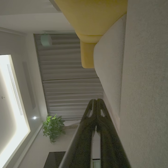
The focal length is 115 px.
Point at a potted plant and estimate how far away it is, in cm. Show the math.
Location: (53, 127)
Edges: (53, 116), (54, 142)
Size in the image = √((54 - 53)² + (142 - 116)²) = 26 px
Actual size ≈ 77.8 cm
Depth = focal length × actual size / size in the image = 115 × 77.8 / 26 = 344.1 cm
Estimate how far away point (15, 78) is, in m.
2.921
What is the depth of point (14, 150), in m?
2.878
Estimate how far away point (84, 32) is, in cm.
130.2
